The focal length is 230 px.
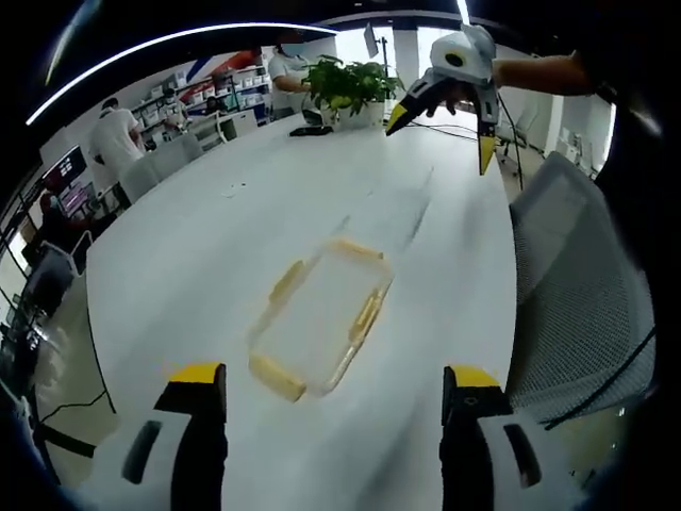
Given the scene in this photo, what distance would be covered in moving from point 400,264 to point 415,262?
21 mm

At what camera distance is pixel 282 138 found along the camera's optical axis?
2.560ft

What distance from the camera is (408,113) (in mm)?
237

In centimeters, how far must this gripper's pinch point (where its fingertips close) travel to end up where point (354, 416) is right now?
9.9

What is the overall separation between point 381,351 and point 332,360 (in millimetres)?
49

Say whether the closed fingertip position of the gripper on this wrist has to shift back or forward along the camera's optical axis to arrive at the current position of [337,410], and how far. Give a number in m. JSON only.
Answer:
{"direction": "forward", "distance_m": 0.050}

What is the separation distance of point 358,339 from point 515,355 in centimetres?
20.9

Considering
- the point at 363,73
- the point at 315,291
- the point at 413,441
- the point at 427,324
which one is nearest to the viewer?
the point at 413,441

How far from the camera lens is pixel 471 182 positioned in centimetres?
43.4

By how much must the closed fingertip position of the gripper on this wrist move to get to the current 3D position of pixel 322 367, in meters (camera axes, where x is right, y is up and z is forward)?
(-0.011, -0.051, 0.080)

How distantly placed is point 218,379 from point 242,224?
346mm

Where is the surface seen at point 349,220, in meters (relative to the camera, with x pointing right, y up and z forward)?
(0.021, 0.069, 0.356)

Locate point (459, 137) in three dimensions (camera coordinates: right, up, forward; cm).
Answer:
(48.8, 50.3, 69.5)

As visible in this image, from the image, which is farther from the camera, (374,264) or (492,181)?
(492,181)

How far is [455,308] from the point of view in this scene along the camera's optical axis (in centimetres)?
23.3

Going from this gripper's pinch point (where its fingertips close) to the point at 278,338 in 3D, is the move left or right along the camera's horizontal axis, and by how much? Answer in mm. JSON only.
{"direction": "left", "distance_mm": 61}

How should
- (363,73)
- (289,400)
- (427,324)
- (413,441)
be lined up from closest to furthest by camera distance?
(413,441)
(289,400)
(427,324)
(363,73)

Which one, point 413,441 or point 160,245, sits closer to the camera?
point 413,441

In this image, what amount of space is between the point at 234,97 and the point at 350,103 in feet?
13.401

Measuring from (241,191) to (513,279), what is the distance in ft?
1.862

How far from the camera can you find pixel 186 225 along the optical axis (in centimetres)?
41.4

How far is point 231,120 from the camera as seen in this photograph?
2.462 metres

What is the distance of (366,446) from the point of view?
147 millimetres

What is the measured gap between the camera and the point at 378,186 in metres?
0.426

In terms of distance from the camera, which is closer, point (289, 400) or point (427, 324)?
point (289, 400)

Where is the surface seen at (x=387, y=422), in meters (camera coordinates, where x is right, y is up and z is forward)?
(0.046, -0.141, 0.161)

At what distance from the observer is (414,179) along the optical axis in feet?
1.460
